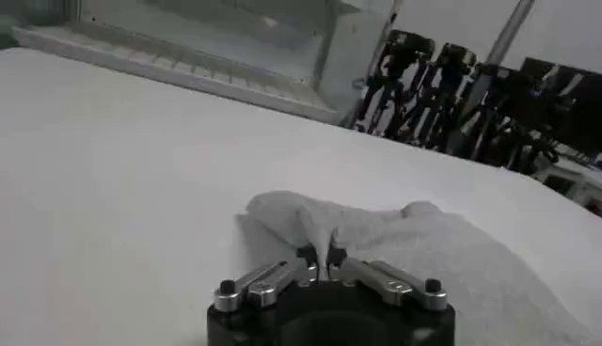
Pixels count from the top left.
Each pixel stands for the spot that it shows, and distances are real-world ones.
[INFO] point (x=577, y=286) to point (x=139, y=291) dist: 481 mm
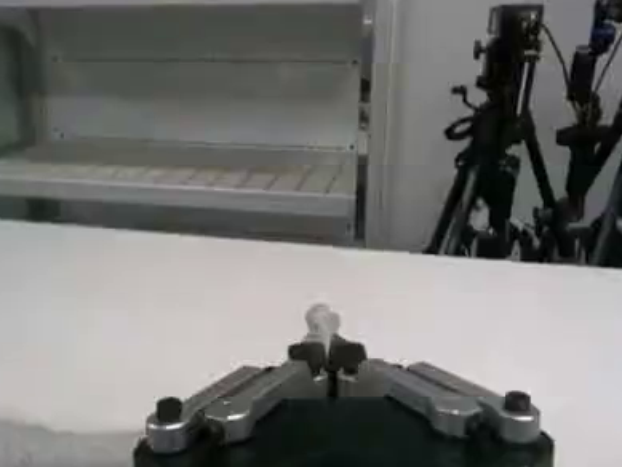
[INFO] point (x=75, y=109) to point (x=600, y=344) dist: 1383 mm
